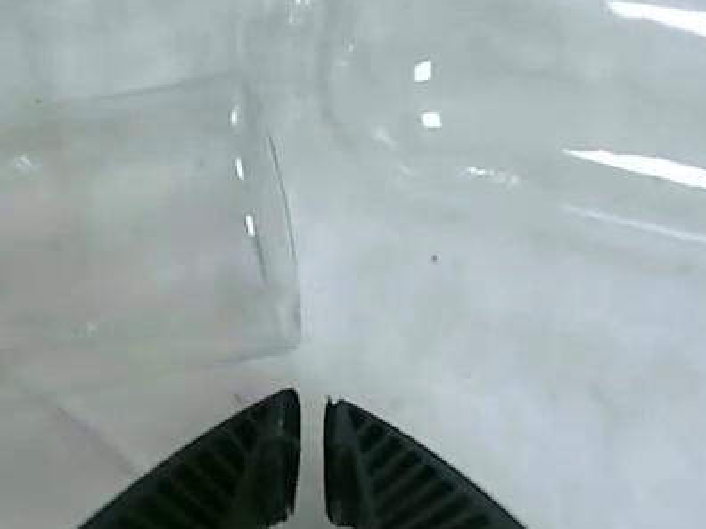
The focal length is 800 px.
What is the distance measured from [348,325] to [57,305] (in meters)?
0.054

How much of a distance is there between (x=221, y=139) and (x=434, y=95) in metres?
0.039

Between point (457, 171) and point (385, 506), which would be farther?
point (457, 171)

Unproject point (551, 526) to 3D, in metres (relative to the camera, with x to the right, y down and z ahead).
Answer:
(0.033, 0.043, 0.130)

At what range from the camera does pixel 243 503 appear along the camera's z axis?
106mm

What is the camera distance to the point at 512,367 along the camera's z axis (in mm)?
135

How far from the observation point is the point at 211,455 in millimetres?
114

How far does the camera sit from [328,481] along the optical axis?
12.3cm

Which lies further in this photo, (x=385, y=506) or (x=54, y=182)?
(x=54, y=182)

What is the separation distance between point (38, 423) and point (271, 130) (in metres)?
0.068

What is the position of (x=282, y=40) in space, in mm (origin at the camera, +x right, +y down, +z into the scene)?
(-13, -41, 148)

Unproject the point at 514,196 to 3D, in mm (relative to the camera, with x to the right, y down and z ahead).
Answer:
(28, -12, 139)

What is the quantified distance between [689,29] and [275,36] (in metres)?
0.071

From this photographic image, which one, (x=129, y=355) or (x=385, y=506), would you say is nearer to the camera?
(x=385, y=506)

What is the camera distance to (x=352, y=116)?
0.145 metres

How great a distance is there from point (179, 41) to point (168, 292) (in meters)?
0.047

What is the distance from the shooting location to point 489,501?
10.5cm

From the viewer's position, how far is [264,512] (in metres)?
0.115

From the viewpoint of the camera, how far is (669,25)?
139 millimetres

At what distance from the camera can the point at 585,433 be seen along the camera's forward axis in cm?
13.2
